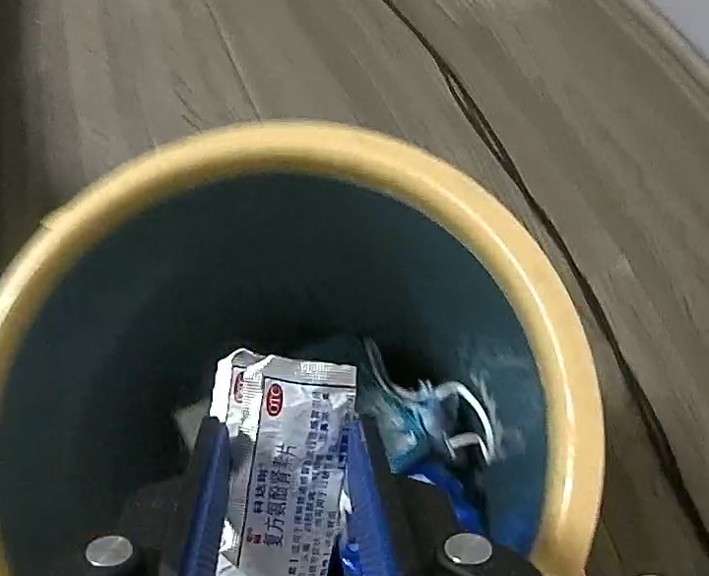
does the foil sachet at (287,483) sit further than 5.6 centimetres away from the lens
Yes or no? Yes
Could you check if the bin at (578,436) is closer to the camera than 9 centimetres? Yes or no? No
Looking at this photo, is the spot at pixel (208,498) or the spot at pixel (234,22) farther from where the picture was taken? The spot at pixel (234,22)
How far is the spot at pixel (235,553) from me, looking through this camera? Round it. Roughly 12 centimetres
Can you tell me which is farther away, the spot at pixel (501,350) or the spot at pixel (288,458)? The spot at pixel (501,350)
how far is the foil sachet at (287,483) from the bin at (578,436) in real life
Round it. Roughly 10 centimetres
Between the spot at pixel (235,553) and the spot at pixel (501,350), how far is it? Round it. Roughly 16 centimetres
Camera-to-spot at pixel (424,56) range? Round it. Roughly 60 centimetres
